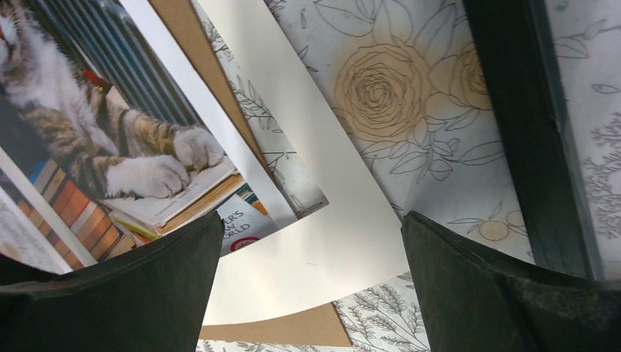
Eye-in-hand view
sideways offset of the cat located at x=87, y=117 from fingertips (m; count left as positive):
0.150
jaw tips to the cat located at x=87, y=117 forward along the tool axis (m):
0.084
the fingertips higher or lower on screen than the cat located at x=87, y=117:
lower
